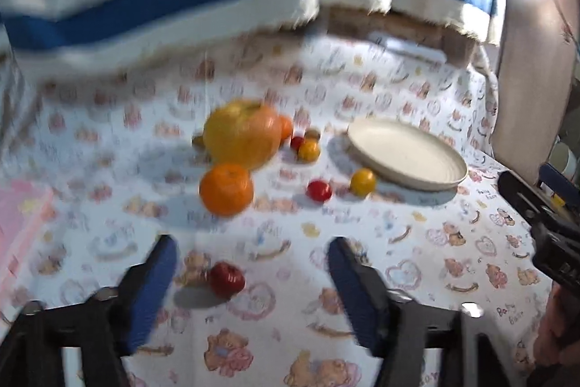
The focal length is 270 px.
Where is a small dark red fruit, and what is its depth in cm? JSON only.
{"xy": [224, 278], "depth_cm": 17.0}
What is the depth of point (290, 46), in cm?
36.5
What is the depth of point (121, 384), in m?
0.04
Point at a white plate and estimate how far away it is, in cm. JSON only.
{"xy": [405, 155], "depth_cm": 36.1}
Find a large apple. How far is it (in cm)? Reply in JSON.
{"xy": [242, 133], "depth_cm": 27.1}
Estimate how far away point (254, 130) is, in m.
0.27
